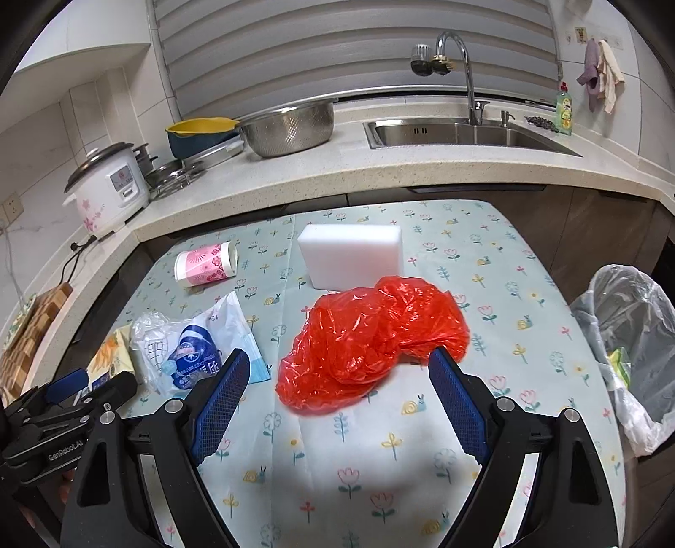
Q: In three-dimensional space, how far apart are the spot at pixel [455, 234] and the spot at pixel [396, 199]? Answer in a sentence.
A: Between the spot at pixel [455, 234] and the spot at pixel [396, 199], the distance is 139 mm.
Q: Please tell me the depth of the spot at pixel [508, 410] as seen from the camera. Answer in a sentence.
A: In camera coordinates, the spot at pixel [508, 410] has a depth of 65 mm.
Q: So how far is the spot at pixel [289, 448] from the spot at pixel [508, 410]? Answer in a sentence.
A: Measured in 3D, the distance from the spot at pixel [289, 448] to the spot at pixel [508, 410] is 163 mm.
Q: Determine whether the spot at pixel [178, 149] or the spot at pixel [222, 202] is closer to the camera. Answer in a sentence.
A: When the spot at pixel [178, 149] and the spot at pixel [222, 202] are compared by distance to the camera, the closer is the spot at pixel [222, 202].
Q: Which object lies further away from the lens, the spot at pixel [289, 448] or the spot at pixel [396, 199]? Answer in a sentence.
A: In terms of distance to the camera, between the spot at pixel [289, 448] and the spot at pixel [396, 199] the larger belongs to the spot at pixel [396, 199].
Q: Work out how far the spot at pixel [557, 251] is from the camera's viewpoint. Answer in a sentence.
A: The camera's distance to the spot at pixel [557, 251] comes out to 479 mm.
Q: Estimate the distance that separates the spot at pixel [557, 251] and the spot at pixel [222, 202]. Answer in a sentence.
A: The distance separating the spot at pixel [557, 251] and the spot at pixel [222, 202] is roughly 761 mm.
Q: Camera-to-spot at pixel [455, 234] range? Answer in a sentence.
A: The depth of the spot at pixel [455, 234] is 325 mm.
